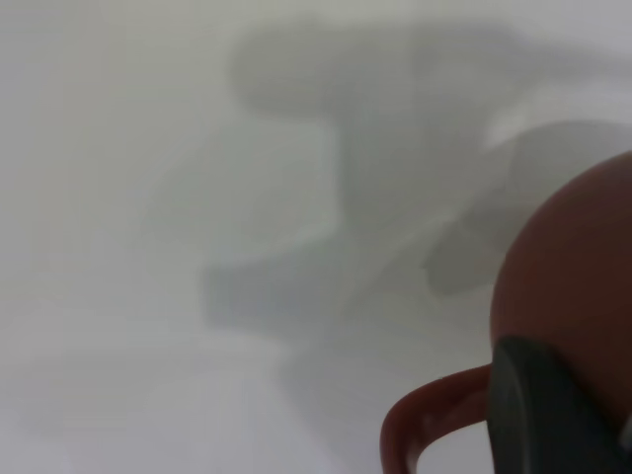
Operator: Can you estimate how far pixel x=516, y=193 is from pixel x=462, y=56?
A) 27 millimeters
B) 55 millimeters
Robot: B
Operator: Could you check which is nearer to the camera, pixel x=205, y=323 or pixel x=283, y=19?
A) pixel x=283, y=19
B) pixel x=205, y=323
Robot: A
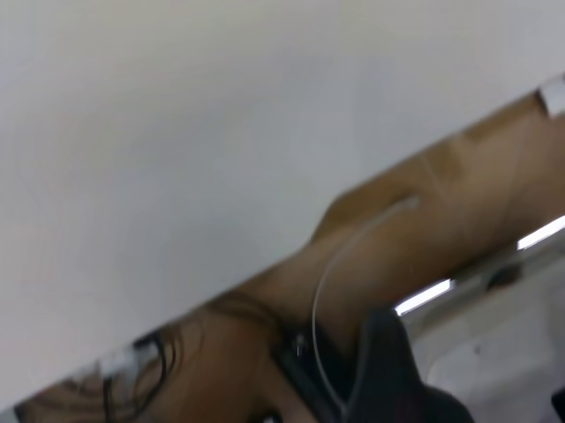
Operator: Can you estimate how far pixel x=159, y=187 is from pixel x=319, y=155?
A) 63 millimeters
B) 130 millimeters
C) 30 millimeters
Robot: B
